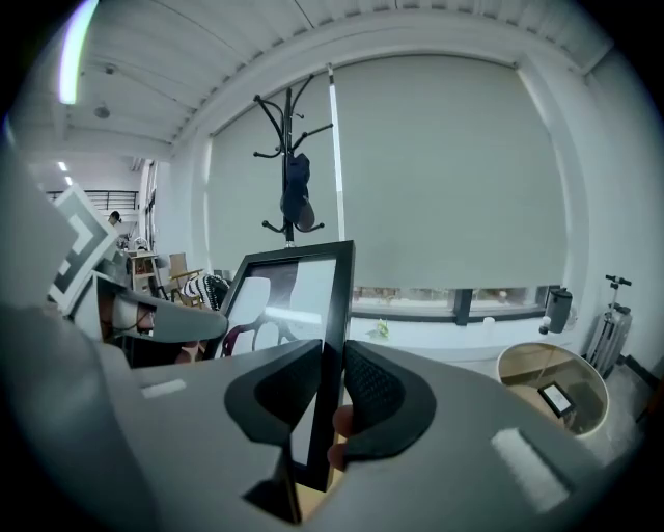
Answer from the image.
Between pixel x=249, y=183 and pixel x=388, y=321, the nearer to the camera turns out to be pixel x=388, y=321.
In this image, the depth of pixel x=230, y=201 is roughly 1.4 metres.
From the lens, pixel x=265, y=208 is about 1.2 metres away.
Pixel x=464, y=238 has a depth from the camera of 0.8 metres.
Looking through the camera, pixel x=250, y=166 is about 1.3 metres away.
